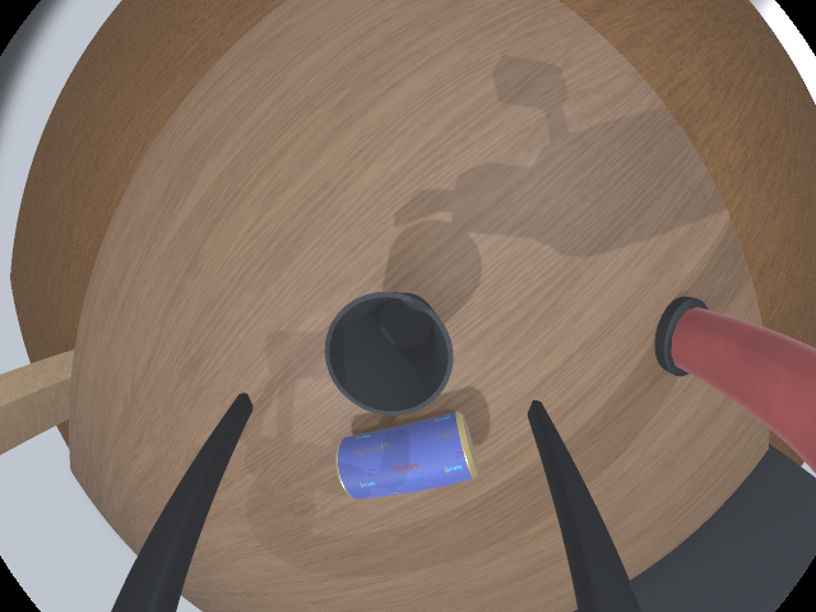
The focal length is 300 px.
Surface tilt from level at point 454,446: 37°
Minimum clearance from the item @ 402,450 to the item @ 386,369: 5.7 cm
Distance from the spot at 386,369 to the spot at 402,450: 7.4 cm
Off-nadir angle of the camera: 10°
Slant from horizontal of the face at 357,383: 83°
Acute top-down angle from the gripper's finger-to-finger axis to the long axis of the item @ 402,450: 19°
